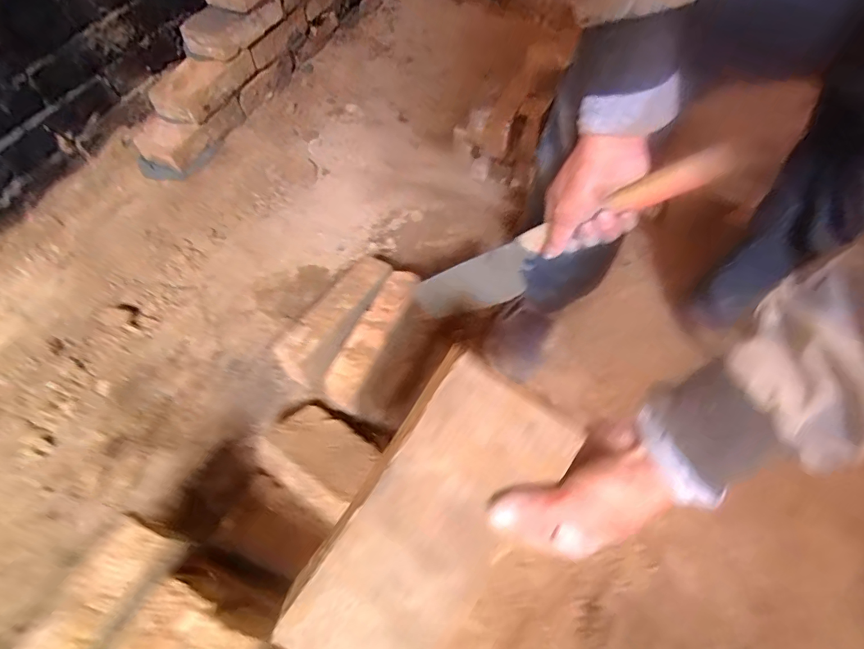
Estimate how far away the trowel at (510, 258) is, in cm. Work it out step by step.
Endpoints: (424, 312), (735, 160)
True size: about 40.9 cm
Size in pixels = sqrt((735 - 424)^2 + (312 - 160)^2) = 346 px
Focal length: about 450 px
Depth = focal length * true size / size in pixels = 450 * 40.9 / 346 = 53.2 cm
